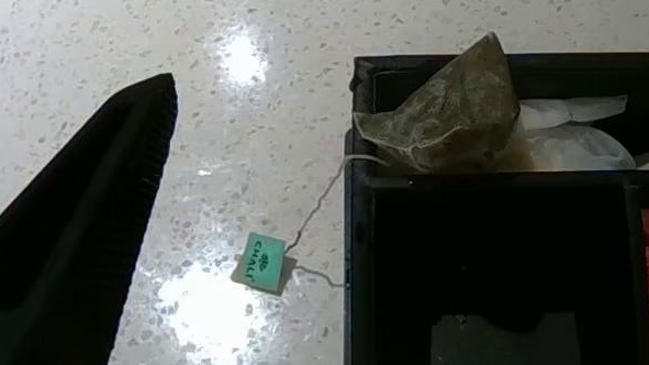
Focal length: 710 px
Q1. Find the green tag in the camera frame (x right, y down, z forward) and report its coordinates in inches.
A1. -1.7, 2.1, 10.8

